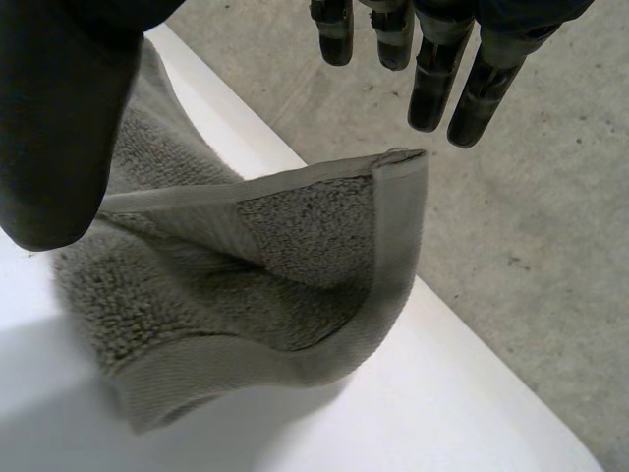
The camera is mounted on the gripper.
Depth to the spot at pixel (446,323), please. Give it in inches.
18.6 inches
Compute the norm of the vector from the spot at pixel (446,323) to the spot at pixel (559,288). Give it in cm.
15.6 centimetres
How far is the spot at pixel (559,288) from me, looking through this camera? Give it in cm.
48.8 centimetres
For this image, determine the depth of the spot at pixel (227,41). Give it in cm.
67.8 centimetres
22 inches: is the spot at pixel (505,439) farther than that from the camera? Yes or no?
No
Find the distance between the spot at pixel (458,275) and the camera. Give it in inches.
21.2 inches
